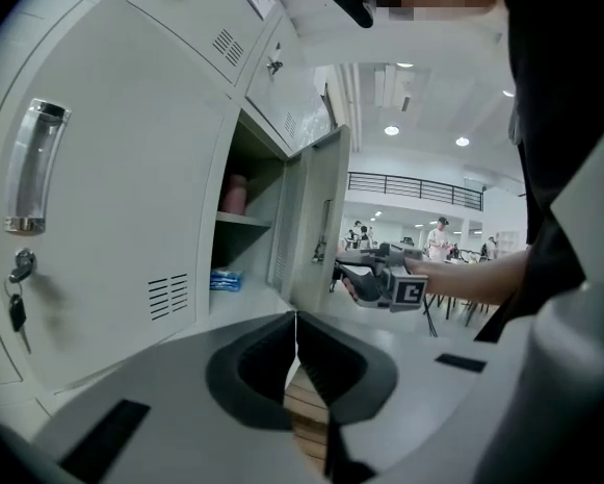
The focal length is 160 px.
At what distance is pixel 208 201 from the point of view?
8.96 inches

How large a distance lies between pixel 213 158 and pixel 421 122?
20.288 feet

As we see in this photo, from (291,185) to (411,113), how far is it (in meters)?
5.680

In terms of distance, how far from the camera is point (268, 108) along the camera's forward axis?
0.306 meters

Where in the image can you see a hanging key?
(18, 290)

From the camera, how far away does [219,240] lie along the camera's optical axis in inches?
24.31

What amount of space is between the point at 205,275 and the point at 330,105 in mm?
5043

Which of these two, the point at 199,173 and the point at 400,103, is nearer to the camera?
the point at 199,173

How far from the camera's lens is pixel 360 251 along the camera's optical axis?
0.322m

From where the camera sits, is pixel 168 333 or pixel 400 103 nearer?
pixel 168 333

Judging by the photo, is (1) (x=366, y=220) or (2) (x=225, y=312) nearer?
(2) (x=225, y=312)

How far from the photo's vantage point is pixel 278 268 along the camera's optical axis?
49.3 cm

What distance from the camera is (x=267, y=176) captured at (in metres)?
0.534

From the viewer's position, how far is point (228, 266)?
60.5cm

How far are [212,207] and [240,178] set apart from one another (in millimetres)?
271

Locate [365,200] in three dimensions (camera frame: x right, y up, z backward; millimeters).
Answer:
(2323, 1501, -5422)

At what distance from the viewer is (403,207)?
5.037m

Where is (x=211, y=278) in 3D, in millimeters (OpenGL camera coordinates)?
(-238, -99, -375)

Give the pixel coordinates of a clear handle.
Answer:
[35, 164]
